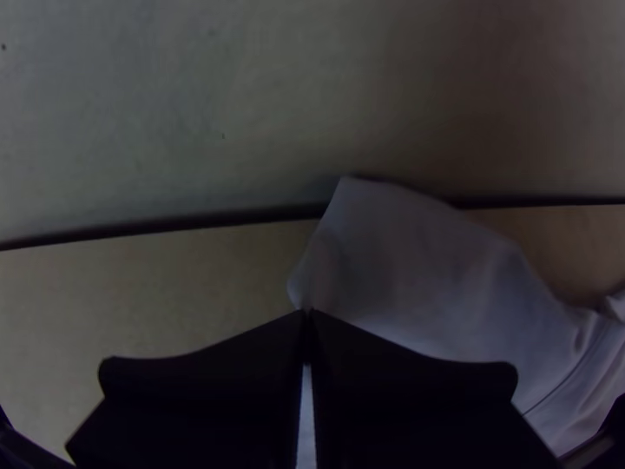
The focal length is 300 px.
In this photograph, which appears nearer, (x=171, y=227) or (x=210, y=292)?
(x=210, y=292)

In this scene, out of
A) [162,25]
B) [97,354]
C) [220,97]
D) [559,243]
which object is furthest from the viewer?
[559,243]

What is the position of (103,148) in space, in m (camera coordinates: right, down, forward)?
(-0.107, -0.045, 0.122)

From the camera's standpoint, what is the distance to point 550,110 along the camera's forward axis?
12.4cm

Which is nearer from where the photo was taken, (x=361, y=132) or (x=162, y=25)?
(x=162, y=25)

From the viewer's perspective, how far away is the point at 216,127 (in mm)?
128

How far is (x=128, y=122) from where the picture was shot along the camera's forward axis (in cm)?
11.3

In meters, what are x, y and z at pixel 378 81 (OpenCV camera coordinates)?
(0.028, -0.065, 0.114)

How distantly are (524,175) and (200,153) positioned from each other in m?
0.22

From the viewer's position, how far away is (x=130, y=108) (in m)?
0.11

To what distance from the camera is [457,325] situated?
13.6cm

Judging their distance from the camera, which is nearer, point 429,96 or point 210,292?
point 429,96

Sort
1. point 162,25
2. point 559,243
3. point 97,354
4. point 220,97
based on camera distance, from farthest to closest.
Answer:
point 559,243
point 97,354
point 220,97
point 162,25

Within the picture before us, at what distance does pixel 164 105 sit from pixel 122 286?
0.390 feet

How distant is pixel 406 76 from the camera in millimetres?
112

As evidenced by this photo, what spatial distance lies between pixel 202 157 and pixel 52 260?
0.16m

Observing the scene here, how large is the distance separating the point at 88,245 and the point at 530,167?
0.33 meters

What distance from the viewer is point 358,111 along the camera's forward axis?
0.426 feet

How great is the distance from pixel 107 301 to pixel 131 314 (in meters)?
0.02

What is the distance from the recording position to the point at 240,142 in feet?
0.46

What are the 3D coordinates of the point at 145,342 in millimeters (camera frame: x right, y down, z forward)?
(-98, 63, 148)

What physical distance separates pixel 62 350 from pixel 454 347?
0.24 meters

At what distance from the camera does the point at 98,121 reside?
107 mm
